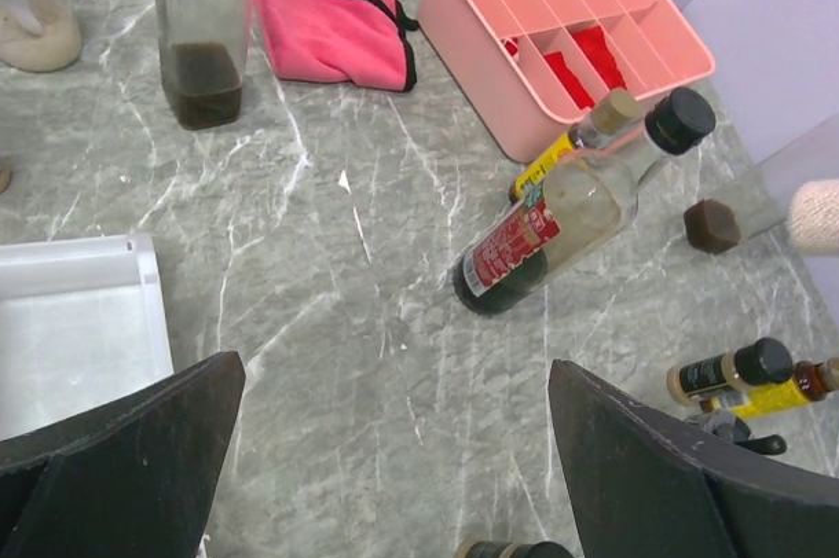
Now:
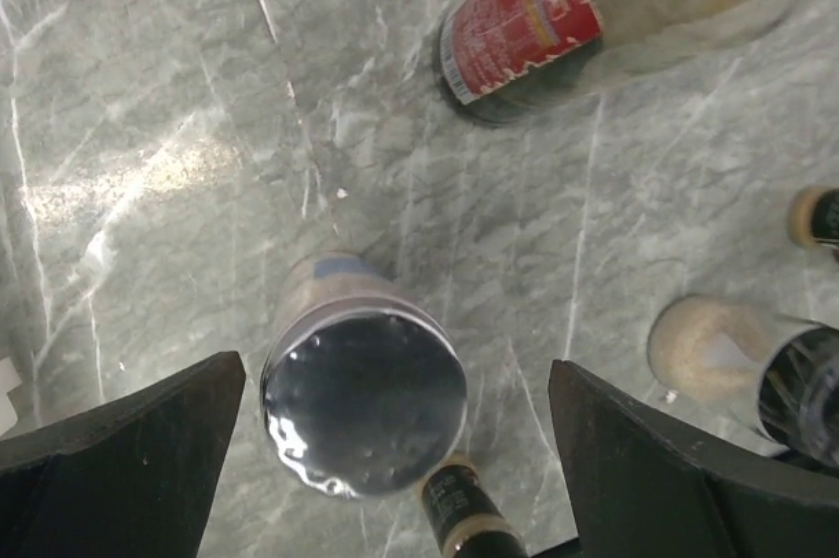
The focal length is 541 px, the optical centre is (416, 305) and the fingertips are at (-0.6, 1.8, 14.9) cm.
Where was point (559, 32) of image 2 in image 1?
[540, 236]
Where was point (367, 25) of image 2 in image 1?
[418, 261]
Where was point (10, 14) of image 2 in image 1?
[234, 238]
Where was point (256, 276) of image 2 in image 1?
[349, 393]
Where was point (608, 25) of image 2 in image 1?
[563, 228]
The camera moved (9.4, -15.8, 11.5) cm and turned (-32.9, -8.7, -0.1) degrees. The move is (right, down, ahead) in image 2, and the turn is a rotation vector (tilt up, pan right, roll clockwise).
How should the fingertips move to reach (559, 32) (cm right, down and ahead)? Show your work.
In image 1: (540, 236)
Lens distortion: small
Corrected for the turn = (540, 236) rotated by (32.9, 8.7, 0.1) degrees = (688, -170)
Shift in y = -170 - 32 = -202 px
Pixels from centre = -170 - 305 = -475 px
Depth = (focal length * move down - pixels from centre * move ahead) / shift = (541 * (-15.8) - (-475) * 11.5) / (-202) = (-8547.8 - (-5462.5)) / (-202) = -3085.3 / (-202) = 15.3 cm
Right of the camera = (x - centre x) * depth / focal length = (559 - 416) * 15.3 / 541 = 4.0 cm
Down from the camera = (y - centre y) * depth / focal length = (32 - 305) * 15.3 / 541 = -7.7 cm
From the fingertips = (right, down, depth) - fingertips = (4.0, -7.7, 15.3) - (-0.6, 1.8, 14.9) = (4.6, -9.5, 0.4) cm
Is that point where the fingertips would close? no
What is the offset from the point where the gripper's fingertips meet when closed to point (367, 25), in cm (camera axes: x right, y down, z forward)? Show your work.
In image 1: (418, 261)
Lens distortion: small
Corrected for the turn = (418, 261) rotated by (32.9, 8.7, 0.1) degrees = (515, -115)
Shift in x = 515 - 367 = 148 px
Pixels from centre = 515 - 416 = 99 px
Depth = (focal length * move right - pixels from centre * move ahead) / shift = (541 * 9.4 - 99 * 11.5) / 148 = (5085.4 - 1138.5) / 148 = 3946.9 / 148 = 26.7 cm
Right of the camera ~ -2.4 cm
Down from the camera ~ -14.0 cm
From the fingertips = (right, down, depth) - fingertips = (-2.4, -14.0, 26.7) - (-0.6, 1.8, 14.9) = (-1.8, -15.8, 11.8) cm
Is that point where the fingertips would close? no
